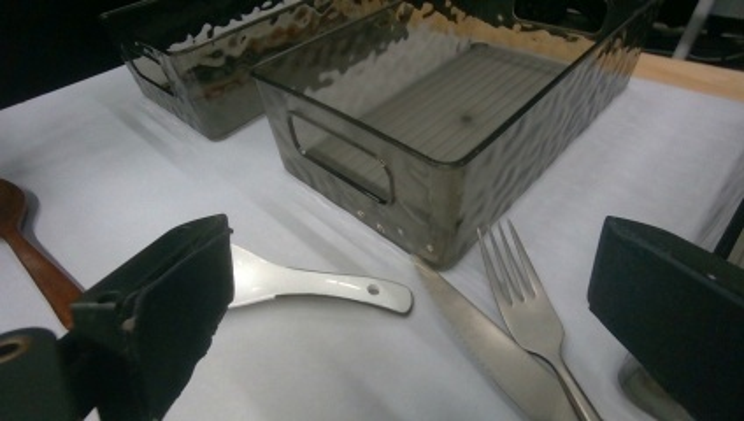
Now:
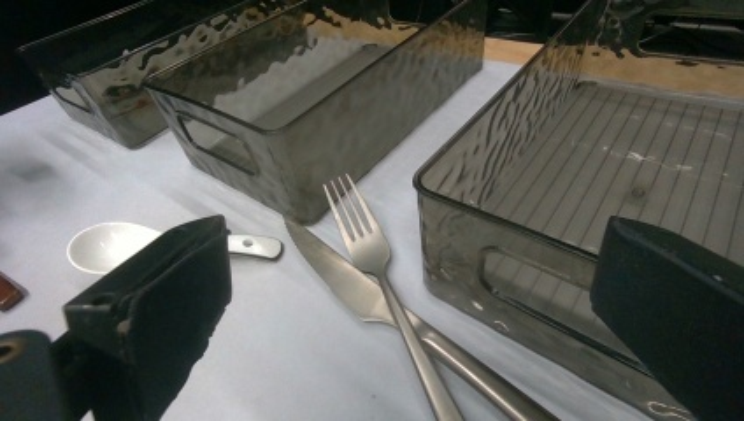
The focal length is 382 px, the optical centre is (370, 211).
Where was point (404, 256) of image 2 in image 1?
[579, 336]
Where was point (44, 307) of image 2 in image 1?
hidden
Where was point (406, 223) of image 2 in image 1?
[569, 286]
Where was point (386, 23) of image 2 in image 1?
[507, 21]
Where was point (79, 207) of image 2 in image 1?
[157, 207]
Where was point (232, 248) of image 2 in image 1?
[354, 293]
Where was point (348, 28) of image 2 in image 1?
[462, 24]
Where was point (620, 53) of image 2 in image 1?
out of view
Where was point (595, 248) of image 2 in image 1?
out of view
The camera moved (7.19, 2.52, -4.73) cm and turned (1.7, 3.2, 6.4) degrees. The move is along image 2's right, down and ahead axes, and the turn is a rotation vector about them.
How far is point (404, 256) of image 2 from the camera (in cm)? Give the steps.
In image 1: (579, 336)
Lens distortion: small
Without the rotation = (579, 336) rotated by (-1.7, -3.2, -6.4) degrees = (567, 322)
Shift in x = 567 − 404 = 163 px
Pixels from centre = 567 − 370 = 197 px
Depth = (focal length × move right − pixels from centre × move ahead) / shift = (382 × 7.19 − 197 × (-4.73)) / 163 = (2746.58 − (-931.81)) / 163 = 3678.39 / 163 = 22.6 cm
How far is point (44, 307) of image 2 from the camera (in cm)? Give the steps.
In image 1: hidden, so can't triangulate
Estimated depth ≈ 23.8 cm
